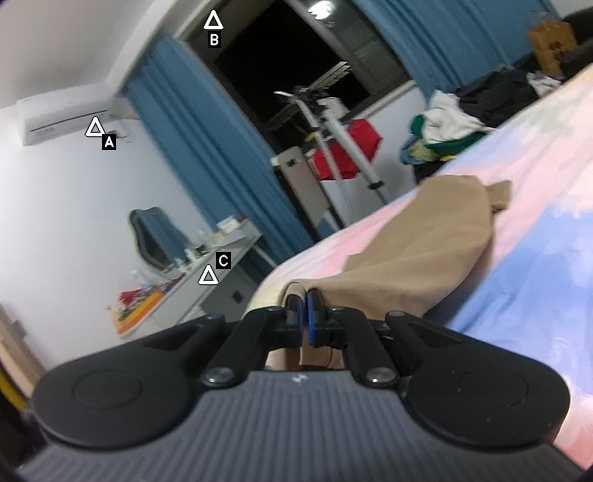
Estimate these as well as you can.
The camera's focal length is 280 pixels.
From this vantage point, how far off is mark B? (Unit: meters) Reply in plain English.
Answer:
The range from the camera to mark B is 1.62 metres.
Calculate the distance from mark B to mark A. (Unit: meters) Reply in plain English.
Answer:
The direct distance between mark B and mark A works out to 1.25 metres.
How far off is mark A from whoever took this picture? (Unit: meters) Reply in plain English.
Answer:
From the look of it, mark A is 1.58 metres from the camera.
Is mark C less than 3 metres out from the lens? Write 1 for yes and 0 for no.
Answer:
1
